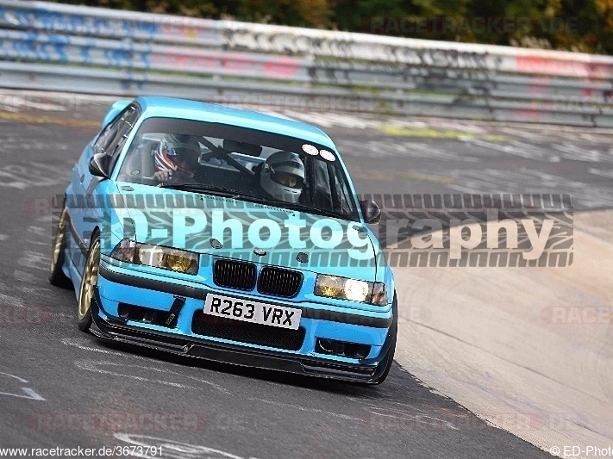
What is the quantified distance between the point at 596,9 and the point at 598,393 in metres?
39.5

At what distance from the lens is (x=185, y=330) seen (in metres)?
13.5

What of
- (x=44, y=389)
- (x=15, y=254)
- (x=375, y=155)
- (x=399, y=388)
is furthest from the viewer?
(x=375, y=155)

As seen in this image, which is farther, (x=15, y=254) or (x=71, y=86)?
(x=71, y=86)

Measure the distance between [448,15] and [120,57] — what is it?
1758 centimetres

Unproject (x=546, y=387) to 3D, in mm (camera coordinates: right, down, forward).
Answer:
(1792, 1186, 18167)

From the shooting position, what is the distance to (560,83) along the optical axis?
41.8 meters

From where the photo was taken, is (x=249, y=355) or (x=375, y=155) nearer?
(x=249, y=355)

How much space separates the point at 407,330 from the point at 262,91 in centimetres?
1877

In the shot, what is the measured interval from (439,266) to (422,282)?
4.29ft

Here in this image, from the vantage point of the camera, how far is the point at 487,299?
22.2 metres

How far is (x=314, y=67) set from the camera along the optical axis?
38594 millimetres

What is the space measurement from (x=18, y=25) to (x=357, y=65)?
696 cm

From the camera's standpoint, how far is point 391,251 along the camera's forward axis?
77.4 feet

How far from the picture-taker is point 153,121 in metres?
16.3

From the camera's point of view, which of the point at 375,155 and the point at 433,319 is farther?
the point at 375,155

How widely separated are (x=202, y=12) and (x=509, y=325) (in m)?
26.2

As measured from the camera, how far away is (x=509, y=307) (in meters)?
22.3

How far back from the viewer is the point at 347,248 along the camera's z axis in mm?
14499

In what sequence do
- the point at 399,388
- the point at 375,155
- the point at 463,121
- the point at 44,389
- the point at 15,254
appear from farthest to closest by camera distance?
the point at 463,121
the point at 375,155
the point at 15,254
the point at 399,388
the point at 44,389

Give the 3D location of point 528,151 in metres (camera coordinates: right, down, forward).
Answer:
(3.47, -1.22, 38.05)

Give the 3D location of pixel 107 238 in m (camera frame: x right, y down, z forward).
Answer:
(-1.14, 0.05, 13.86)

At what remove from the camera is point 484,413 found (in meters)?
14.9
